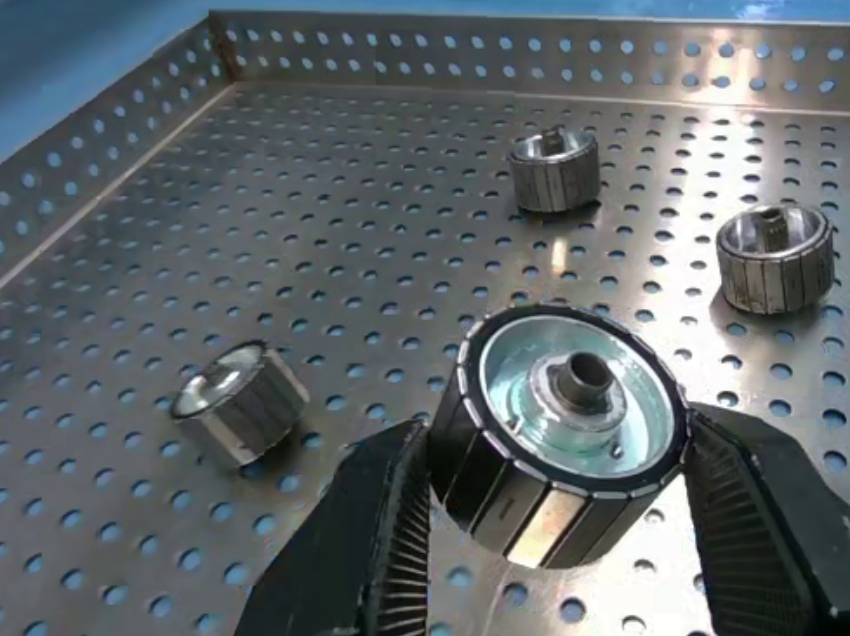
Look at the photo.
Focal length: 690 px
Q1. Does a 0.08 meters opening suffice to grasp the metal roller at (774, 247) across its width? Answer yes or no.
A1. yes

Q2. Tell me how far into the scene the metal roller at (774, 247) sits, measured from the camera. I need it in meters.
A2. The depth is 0.226 meters.

